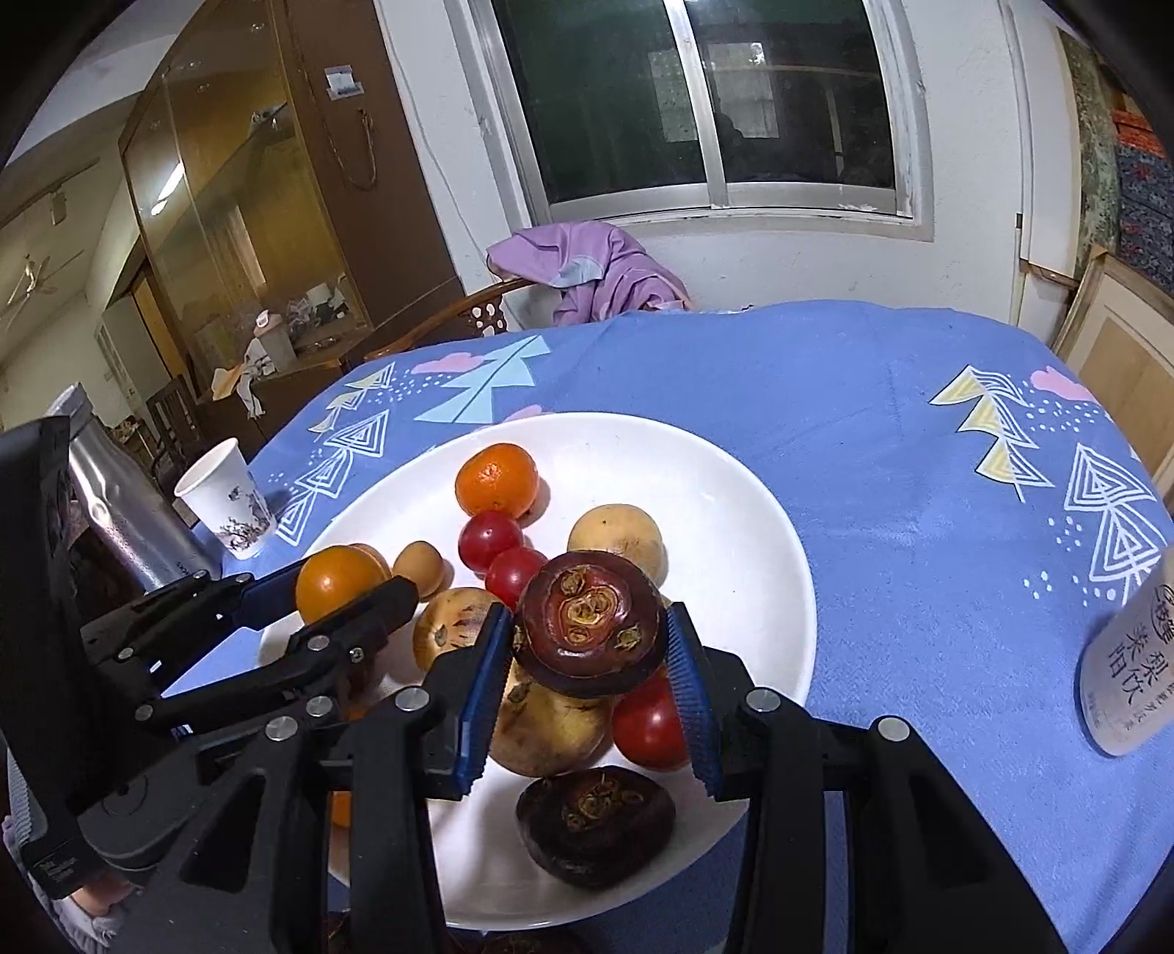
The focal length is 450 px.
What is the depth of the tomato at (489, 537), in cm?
21.8
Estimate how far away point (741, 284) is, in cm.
105.9
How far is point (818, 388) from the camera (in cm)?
28.4
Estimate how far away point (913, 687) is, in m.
0.135
